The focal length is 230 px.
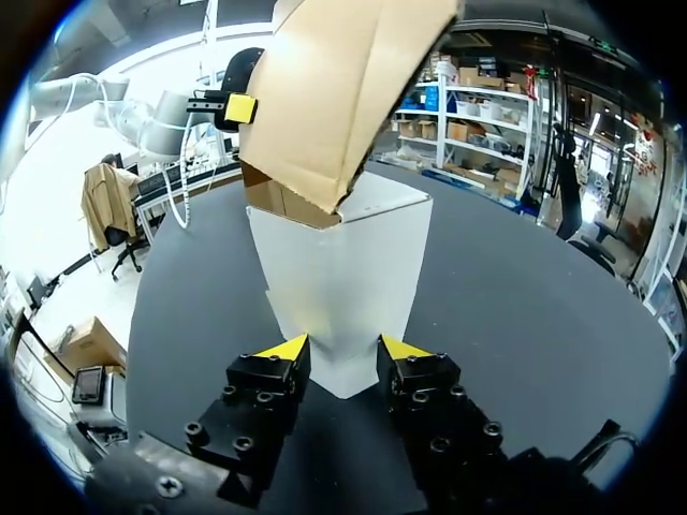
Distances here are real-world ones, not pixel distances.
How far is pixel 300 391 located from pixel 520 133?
2802 millimetres

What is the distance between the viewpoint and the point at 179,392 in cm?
12.6

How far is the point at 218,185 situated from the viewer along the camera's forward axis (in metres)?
1.142

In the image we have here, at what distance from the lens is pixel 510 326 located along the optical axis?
172 millimetres

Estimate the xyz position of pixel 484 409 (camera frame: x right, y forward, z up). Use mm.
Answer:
(102, 114, -111)

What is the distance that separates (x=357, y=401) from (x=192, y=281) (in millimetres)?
247

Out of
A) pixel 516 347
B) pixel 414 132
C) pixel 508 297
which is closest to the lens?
pixel 516 347

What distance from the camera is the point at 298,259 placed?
81mm

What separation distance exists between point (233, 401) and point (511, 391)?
189mm

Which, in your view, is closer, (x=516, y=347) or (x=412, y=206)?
(x=412, y=206)

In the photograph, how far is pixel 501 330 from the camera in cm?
17.0

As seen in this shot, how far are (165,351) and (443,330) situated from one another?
269 millimetres

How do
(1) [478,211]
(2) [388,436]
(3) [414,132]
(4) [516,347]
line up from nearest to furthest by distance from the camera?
(2) [388,436] → (4) [516,347] → (1) [478,211] → (3) [414,132]

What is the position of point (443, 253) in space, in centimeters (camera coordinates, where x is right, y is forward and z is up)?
(12.8, 27.7, 0.6)

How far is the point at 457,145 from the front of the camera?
223.9cm

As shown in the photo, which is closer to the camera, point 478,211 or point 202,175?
point 478,211

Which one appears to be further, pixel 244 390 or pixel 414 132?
pixel 414 132

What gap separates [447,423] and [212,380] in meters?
0.176

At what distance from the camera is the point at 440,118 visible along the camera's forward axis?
2.259 metres

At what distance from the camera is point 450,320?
0.189 metres

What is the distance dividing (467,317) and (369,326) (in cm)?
14.4

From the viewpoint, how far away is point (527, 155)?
5.021 feet

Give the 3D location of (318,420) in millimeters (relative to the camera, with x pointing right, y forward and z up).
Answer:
(-19, 124, -110)
